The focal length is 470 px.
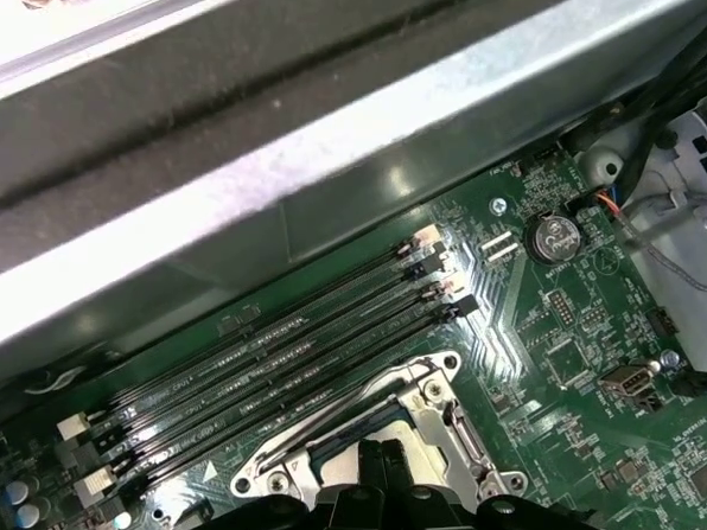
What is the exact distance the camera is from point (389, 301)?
0.626 feet

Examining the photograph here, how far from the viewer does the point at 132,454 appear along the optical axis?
17.1 cm

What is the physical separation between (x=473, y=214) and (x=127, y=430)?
16.2cm

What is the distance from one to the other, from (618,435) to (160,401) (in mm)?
188

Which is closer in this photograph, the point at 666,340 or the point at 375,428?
the point at 375,428

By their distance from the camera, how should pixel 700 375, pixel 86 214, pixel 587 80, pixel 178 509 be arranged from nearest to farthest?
pixel 86 214, pixel 587 80, pixel 178 509, pixel 700 375

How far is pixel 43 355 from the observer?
5.27 inches

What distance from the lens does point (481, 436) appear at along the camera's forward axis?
19.0cm

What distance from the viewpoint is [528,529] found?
9.3 cm

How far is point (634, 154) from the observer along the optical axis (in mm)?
230

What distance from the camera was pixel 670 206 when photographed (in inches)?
9.03

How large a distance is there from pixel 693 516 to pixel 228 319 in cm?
21.2

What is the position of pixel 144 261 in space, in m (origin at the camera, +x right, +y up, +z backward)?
(-0.018, 0.000, -0.041)

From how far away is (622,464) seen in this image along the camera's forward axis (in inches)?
7.69

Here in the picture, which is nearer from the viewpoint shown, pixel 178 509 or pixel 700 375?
pixel 178 509

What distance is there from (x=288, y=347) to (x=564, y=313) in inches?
4.65

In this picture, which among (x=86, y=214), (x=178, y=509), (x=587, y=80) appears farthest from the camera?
(x=178, y=509)

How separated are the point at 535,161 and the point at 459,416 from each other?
116mm

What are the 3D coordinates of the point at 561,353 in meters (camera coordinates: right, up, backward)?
(0.089, -0.038, -0.199)

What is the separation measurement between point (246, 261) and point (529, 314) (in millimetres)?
124

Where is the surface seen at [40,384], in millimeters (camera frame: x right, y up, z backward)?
(-101, -39, -150)

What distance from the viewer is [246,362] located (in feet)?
0.60

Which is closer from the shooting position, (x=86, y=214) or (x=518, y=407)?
(x=86, y=214)
